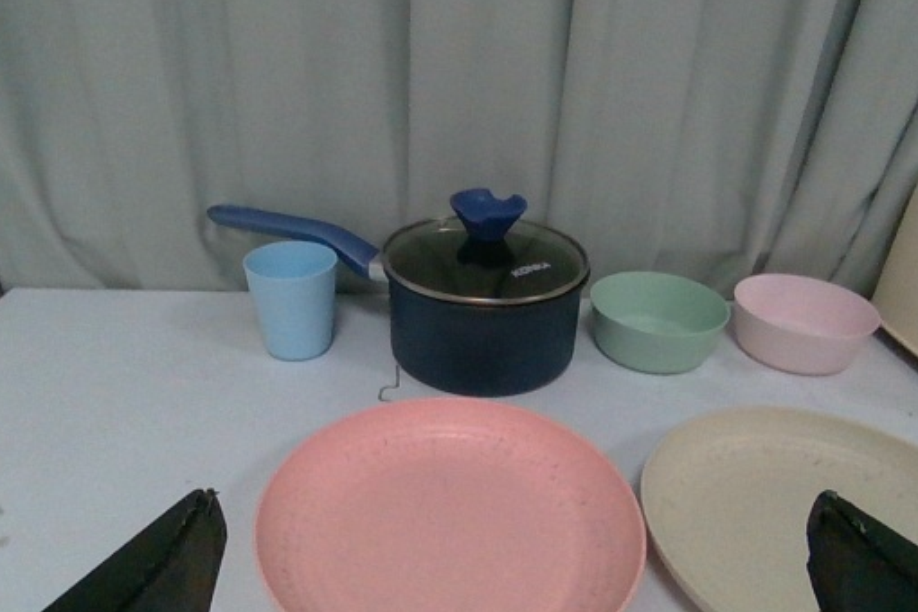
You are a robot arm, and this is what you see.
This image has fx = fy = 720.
How far is the pink plate at (x=449, y=542) from my fingertips?
Answer:
35.7 centimeters
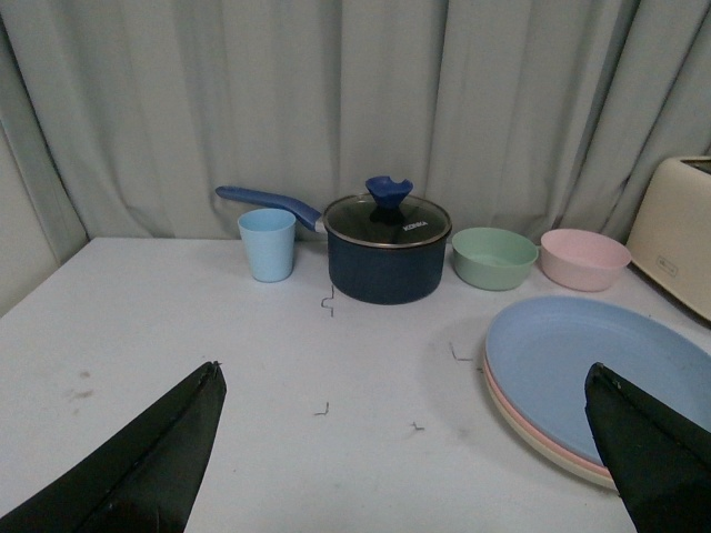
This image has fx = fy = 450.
How far is the blue plate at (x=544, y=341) from my fingertips?
Answer:
44.2 centimeters
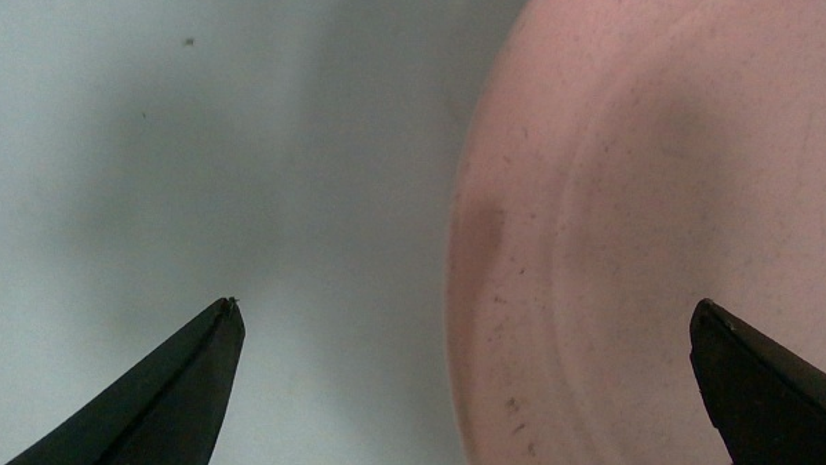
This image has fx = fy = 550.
How far is the pink plate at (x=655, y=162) from my fingertips?
Answer:
7.7 centimeters
